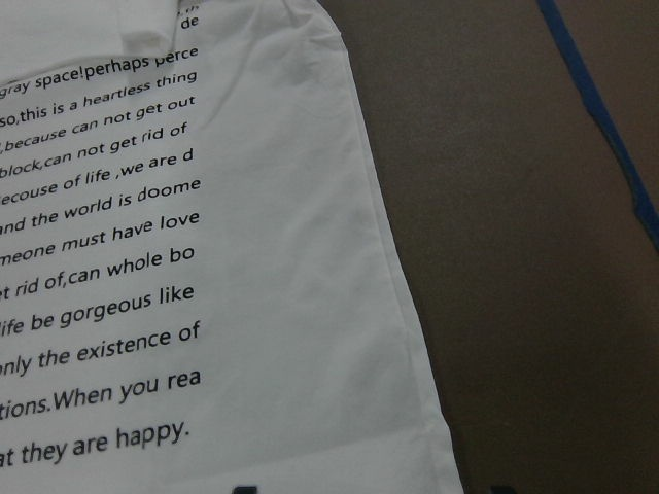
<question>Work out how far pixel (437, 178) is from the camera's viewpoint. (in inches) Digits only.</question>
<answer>10.0</answer>
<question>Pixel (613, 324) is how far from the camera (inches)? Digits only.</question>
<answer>8.2</answer>
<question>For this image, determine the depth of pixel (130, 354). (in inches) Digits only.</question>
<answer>9.5</answer>
